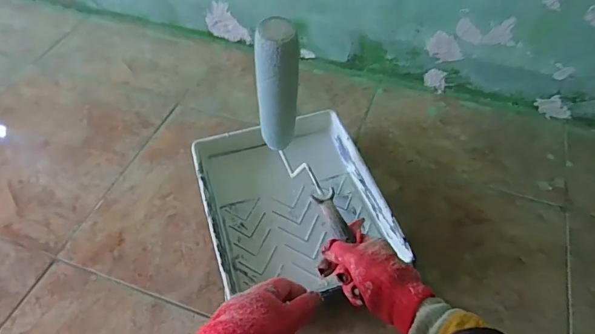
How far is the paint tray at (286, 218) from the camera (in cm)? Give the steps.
Edges: (210, 233), (381, 192)
True span ≈ 30.4 cm
Span in the image = √((381 − 210)² + (233 − 192)²) = 176 px
Focal length ≈ 430 px
Depth = focal length × true span / span in the image = 430 × 30.4 / 176 = 74.3 cm
